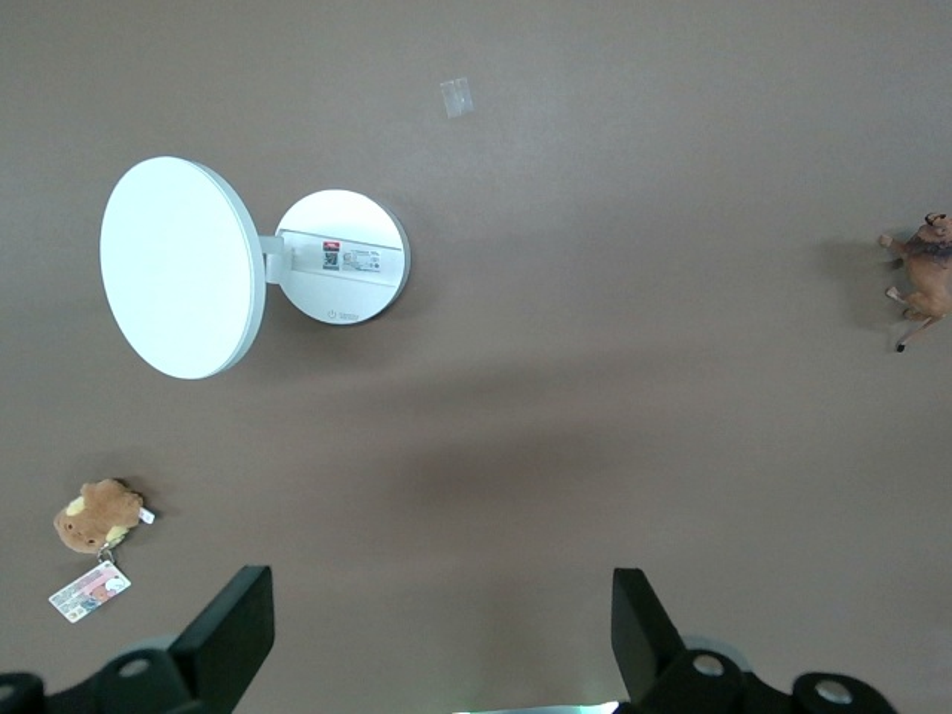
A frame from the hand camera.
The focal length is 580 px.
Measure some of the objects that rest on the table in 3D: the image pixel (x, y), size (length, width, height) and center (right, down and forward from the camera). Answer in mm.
white round stand: [186, 269]; [140, 113, 259]; [-136, -68, 415] mm

